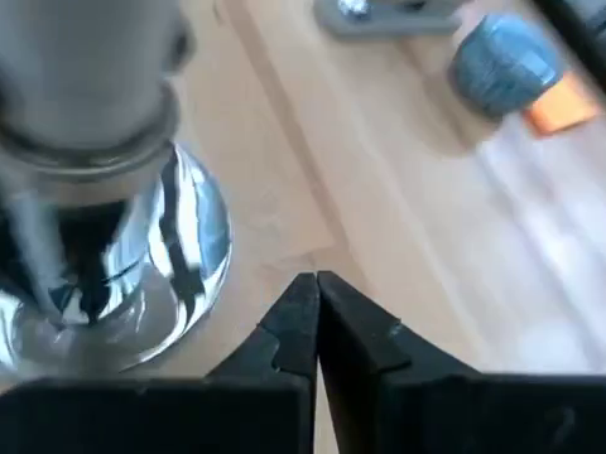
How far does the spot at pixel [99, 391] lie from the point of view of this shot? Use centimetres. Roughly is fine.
3 centimetres.
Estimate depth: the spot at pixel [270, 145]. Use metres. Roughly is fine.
0.20 metres.
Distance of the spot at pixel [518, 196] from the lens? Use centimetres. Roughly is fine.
26 centimetres.
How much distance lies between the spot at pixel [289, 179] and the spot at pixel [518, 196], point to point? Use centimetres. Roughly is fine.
15 centimetres.
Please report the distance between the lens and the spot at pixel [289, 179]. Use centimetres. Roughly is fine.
19 centimetres.
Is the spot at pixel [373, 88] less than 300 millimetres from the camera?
Yes.
